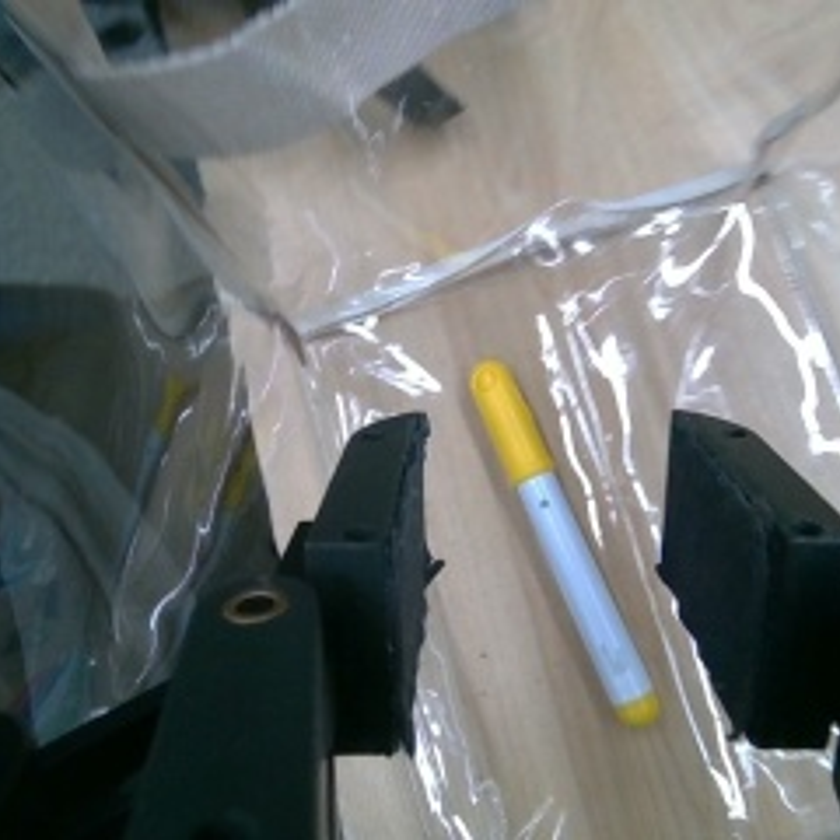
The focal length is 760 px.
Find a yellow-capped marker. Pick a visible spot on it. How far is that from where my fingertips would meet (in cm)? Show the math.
Where the fingertips would meet: at (541, 463), depth ≈ 11.2 cm
Yellow-capped marker: at (561, 547), depth ≈ 25.9 cm
Forward = object depth - fingertip depth = 25.9 - 11.2 = 14.7 cm
Right of the fingertips ≈ 1.8 cm
Down from the fingertips ≈ 3.7 cm
Total distance = √(forward² + right² + down²) = √(14.7² + 1.8² + 3.7²) = 15.3 cm
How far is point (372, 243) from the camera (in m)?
0.305
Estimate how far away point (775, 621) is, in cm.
7.2
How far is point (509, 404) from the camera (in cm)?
27.6
